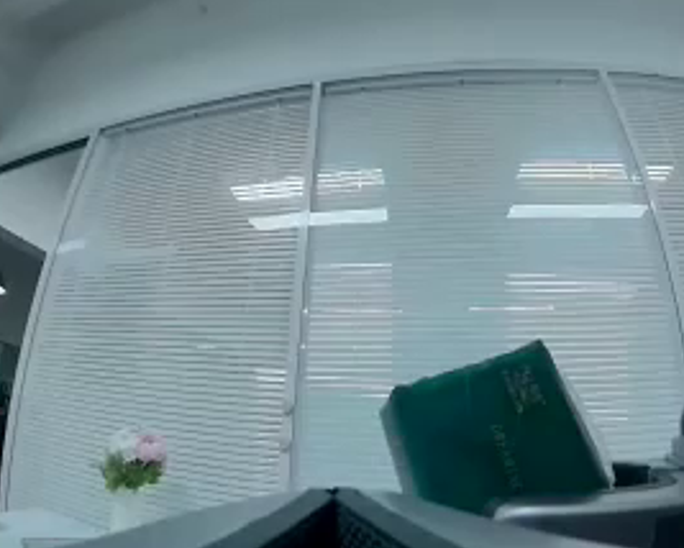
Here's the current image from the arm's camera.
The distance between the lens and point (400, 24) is 152.0 centimetres.
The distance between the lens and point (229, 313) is 116.8 centimetres.
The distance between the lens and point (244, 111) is 153.3 centimetres.
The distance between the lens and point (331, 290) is 113.5 centimetres.
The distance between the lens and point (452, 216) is 116.1 centimetres.
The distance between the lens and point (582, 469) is 13.0 centimetres.
